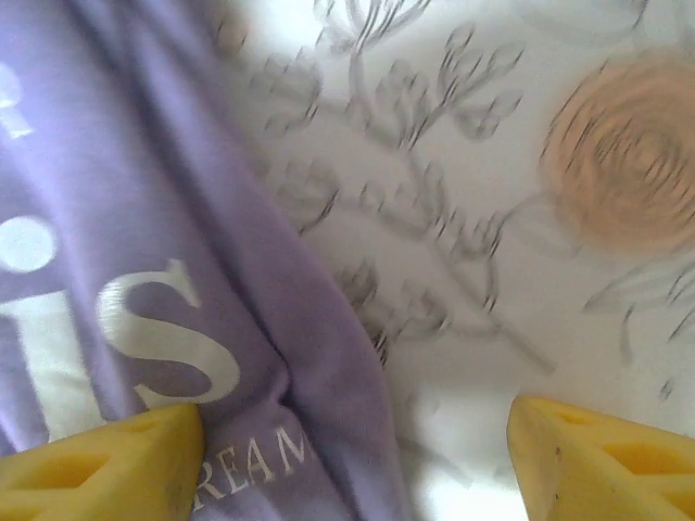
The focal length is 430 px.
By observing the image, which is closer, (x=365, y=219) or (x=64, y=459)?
(x=64, y=459)

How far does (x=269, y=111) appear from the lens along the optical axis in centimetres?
9.3

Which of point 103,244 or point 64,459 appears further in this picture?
point 103,244

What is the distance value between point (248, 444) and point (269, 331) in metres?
0.03

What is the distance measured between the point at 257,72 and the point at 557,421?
0.09 m

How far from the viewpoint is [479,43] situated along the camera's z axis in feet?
0.27

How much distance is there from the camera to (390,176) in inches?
3.55

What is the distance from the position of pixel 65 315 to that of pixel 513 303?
101mm

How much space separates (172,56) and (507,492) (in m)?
0.12

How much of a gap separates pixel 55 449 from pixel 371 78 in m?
0.09

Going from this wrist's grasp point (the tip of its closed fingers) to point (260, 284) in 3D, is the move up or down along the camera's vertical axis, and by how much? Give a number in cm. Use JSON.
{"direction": "up", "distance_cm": 3.0}

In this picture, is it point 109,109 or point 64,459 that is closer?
point 64,459

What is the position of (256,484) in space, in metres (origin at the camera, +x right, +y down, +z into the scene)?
(-0.021, 0.050, 0.094)

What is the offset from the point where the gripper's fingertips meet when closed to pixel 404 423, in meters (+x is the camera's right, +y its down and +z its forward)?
(0.011, 0.002, 0.005)

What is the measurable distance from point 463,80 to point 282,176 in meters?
0.04

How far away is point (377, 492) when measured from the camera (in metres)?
0.09

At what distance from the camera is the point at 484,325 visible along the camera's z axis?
9.1cm

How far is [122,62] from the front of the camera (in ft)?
0.30

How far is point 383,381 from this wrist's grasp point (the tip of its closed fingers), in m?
0.01

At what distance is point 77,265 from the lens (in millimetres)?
93

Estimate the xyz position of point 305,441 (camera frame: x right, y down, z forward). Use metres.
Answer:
(-0.010, 0.040, 0.094)

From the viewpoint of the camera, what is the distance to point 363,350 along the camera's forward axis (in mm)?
92

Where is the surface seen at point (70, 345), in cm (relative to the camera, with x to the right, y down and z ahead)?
(-6.6, 2.0, 9.8)

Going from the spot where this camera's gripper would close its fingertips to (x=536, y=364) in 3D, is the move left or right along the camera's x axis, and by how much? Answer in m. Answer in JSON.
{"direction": "right", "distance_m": 0.039}

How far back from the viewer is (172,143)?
9.2cm
